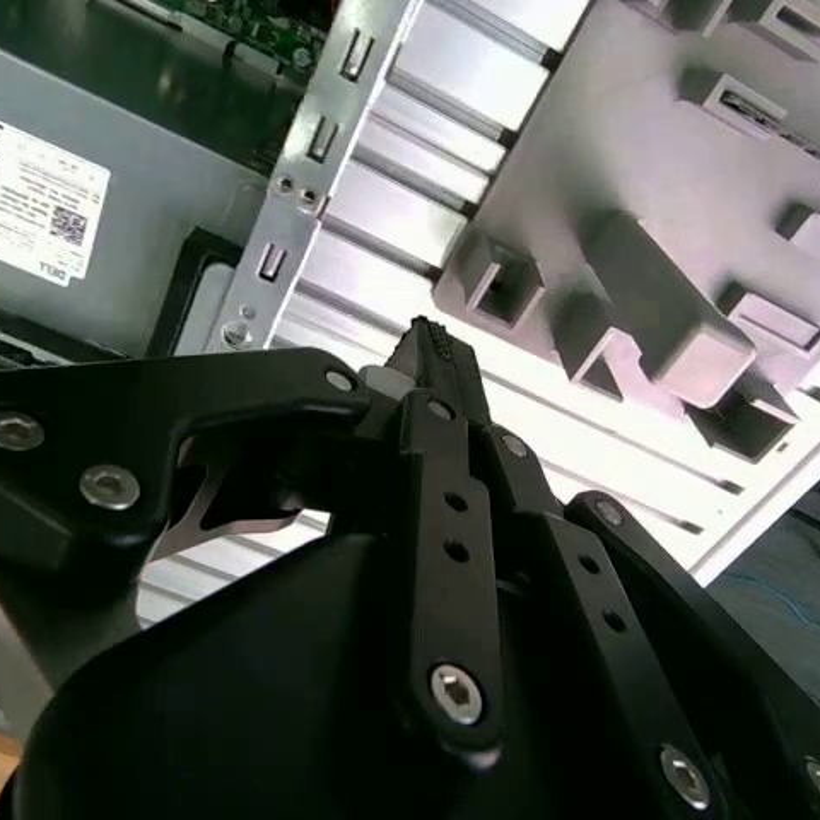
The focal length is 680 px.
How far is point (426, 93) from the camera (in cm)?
32.6
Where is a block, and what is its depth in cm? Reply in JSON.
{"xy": [696, 354], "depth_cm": 23.2}
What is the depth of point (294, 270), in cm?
19.6
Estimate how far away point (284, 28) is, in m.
0.30
